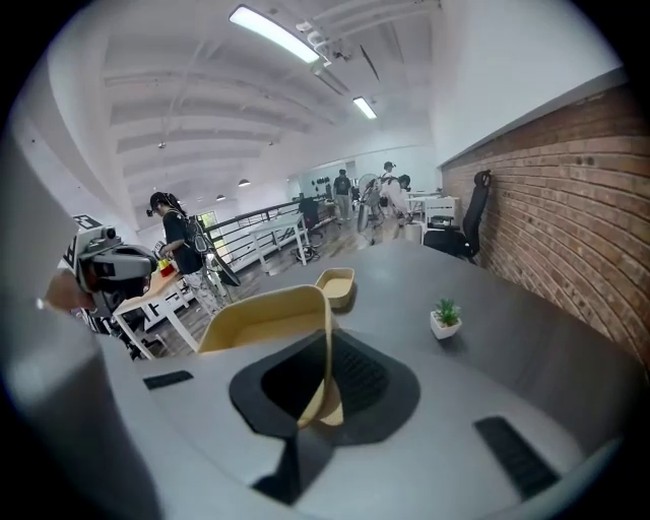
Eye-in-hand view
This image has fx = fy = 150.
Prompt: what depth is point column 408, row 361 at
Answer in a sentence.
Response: The depth is 9.7 inches.

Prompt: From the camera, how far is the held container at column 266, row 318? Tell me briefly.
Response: 6.5 inches.

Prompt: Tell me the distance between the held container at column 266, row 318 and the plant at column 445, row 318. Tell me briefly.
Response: ~12.9 inches

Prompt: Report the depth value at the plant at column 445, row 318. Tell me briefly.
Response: Depth: 10.1 inches.

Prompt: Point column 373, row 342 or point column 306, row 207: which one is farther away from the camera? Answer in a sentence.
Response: That's point column 306, row 207.

